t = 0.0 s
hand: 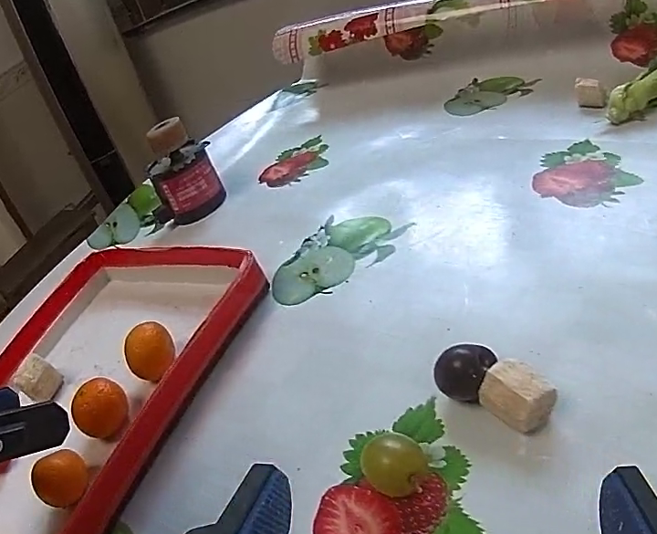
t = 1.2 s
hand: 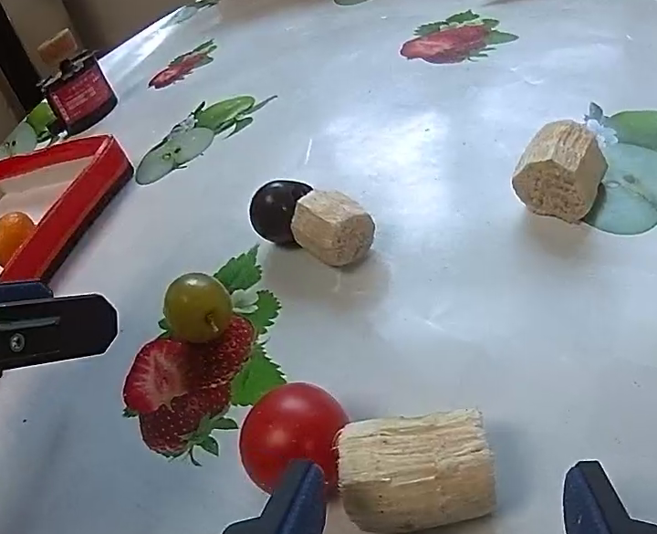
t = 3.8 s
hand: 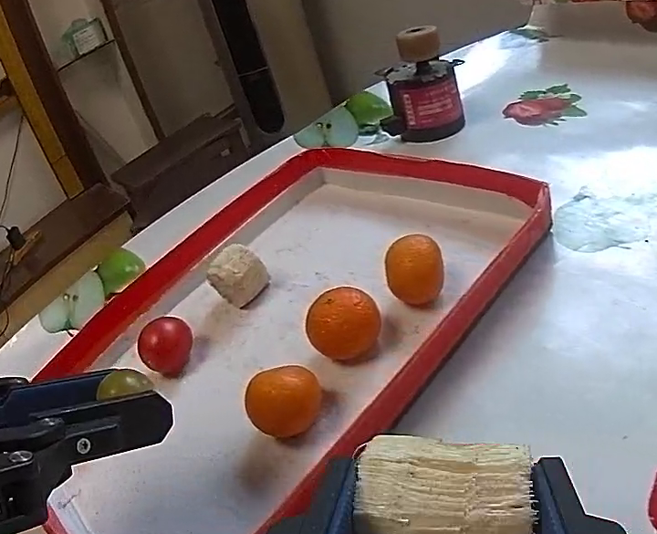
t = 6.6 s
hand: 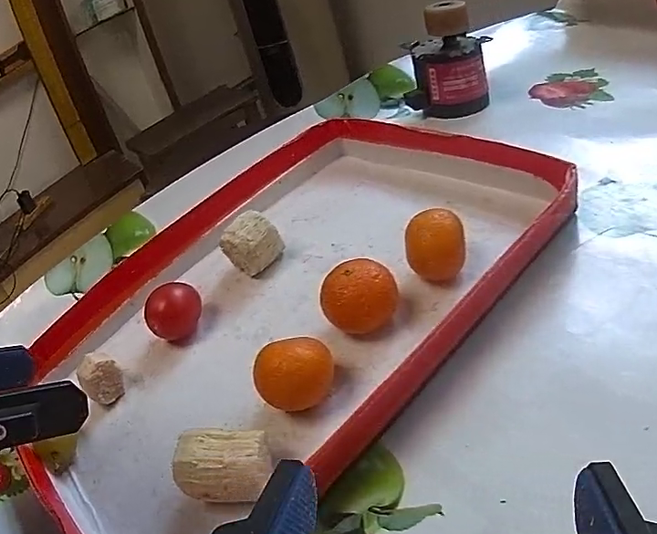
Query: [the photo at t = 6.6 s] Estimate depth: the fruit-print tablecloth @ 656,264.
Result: 25 cm.
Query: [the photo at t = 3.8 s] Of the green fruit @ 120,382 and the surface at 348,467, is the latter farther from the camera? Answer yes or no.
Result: No.
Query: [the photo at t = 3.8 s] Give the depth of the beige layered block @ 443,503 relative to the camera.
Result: 10 cm.
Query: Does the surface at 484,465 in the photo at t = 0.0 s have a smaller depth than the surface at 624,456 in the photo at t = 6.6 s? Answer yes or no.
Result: No.
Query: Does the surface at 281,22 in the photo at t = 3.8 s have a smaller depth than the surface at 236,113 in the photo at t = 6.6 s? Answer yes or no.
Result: No.
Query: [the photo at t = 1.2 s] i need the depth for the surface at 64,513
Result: 18 cm.
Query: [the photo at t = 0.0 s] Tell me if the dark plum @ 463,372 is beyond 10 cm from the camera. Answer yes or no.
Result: Yes.
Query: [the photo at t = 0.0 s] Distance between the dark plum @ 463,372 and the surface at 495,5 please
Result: 42 cm.
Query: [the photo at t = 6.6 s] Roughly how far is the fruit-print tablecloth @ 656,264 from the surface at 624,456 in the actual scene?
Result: 11 cm.
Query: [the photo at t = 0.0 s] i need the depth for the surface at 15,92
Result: 196 cm.
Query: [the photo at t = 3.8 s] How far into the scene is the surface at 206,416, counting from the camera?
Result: 28 cm.
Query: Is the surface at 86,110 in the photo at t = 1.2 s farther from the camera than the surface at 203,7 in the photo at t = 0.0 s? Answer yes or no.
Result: No.
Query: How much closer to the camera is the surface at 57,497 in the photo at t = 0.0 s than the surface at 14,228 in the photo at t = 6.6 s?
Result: 153 cm.
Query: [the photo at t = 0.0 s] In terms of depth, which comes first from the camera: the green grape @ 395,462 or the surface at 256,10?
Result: The green grape @ 395,462.
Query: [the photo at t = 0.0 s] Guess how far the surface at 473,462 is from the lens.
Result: 22 cm.
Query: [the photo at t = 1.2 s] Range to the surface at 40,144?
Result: 49 cm.
